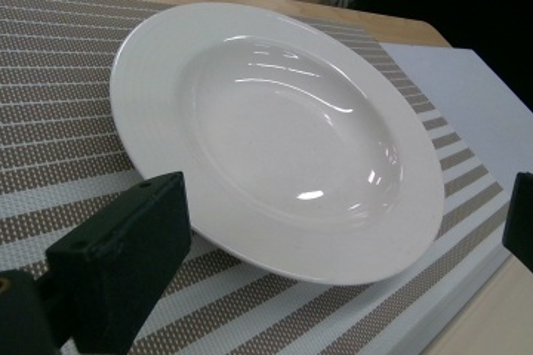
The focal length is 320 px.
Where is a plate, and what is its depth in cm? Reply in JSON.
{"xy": [253, 107], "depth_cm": 22.4}
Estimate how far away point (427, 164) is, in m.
0.23
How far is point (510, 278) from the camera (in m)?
0.25
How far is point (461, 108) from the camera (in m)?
0.41
